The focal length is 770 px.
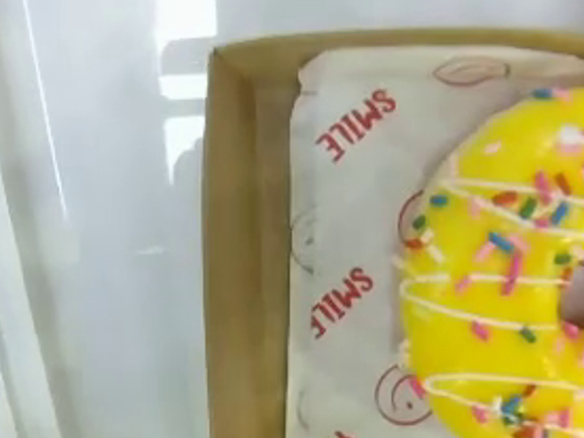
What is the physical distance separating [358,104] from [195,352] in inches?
2.89

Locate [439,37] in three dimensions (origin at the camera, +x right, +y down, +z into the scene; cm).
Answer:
(3.1, -3.7, 15.2)

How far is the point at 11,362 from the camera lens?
166 mm

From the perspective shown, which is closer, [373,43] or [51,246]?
[373,43]

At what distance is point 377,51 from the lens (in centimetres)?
15.8

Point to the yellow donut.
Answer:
[582,290]

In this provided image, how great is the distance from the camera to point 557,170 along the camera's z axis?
15.3 cm

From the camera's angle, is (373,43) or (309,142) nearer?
(373,43)

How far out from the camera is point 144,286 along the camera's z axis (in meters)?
0.185

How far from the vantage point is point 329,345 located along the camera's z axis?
191mm

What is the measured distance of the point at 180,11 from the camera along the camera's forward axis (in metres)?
0.171

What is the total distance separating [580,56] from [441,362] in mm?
74

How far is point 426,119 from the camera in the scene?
0.593 ft

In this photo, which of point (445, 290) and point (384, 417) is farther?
point (384, 417)

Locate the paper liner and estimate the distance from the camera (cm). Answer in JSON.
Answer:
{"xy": [348, 343], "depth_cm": 19.1}

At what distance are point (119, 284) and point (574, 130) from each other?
11.2 centimetres

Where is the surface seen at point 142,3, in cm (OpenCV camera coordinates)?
(-3.3, -5.0, 17.0)

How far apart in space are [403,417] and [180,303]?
2.61 inches

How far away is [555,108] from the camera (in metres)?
0.157
